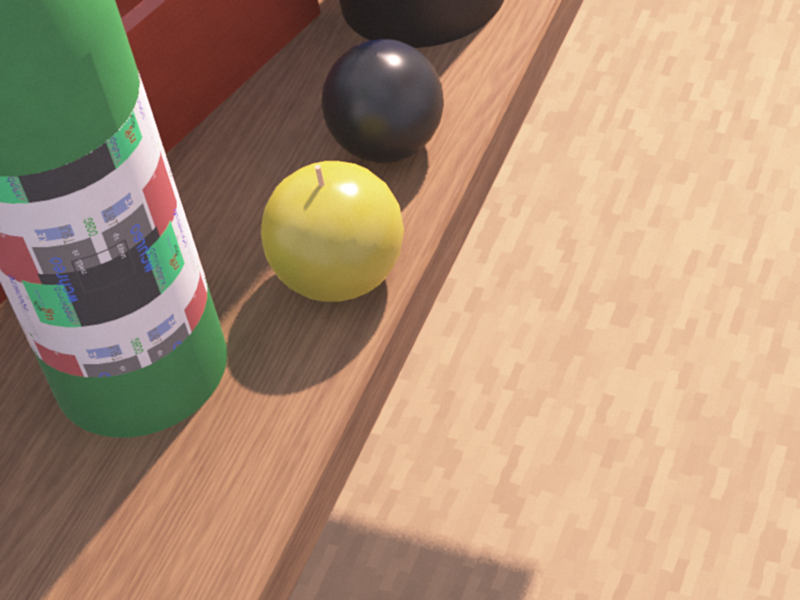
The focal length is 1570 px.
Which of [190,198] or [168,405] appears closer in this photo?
[168,405]

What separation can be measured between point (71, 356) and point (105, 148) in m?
0.103

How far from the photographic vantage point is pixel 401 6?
0.779m

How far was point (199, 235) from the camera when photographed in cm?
72.7

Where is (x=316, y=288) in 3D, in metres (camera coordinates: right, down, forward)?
(-0.035, -0.005, 0.660)

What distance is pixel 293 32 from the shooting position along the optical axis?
2.671ft

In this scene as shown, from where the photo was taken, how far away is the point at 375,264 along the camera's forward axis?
65.9cm

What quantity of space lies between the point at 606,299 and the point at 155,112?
2.915 ft

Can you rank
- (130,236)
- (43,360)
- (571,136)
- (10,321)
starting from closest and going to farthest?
(130,236) → (43,360) → (10,321) → (571,136)

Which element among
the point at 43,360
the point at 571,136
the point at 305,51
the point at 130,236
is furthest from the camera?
the point at 571,136

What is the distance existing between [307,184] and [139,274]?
0.097m

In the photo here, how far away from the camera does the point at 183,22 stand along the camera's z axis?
2.433 feet

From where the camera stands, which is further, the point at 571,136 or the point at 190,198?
the point at 571,136

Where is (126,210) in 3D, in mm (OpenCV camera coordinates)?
(-99, -32, 571)

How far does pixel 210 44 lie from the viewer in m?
0.764

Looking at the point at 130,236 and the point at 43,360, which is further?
the point at 43,360

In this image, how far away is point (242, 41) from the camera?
78.3cm

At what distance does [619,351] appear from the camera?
152.6 centimetres

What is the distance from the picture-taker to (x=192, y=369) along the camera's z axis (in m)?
0.643

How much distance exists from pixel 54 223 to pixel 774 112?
4.237 feet

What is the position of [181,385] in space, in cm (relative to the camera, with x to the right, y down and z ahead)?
(-8.9, 3.5, 64.2)

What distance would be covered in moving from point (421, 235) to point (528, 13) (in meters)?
0.162

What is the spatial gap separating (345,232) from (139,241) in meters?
0.099
